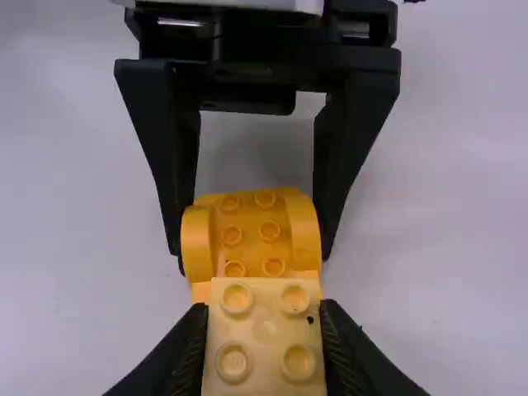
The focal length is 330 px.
Question: Check the distance from my fingertips to the yellow block near (261, 233). Answer in centimeters.
Answer: ~3.8 cm

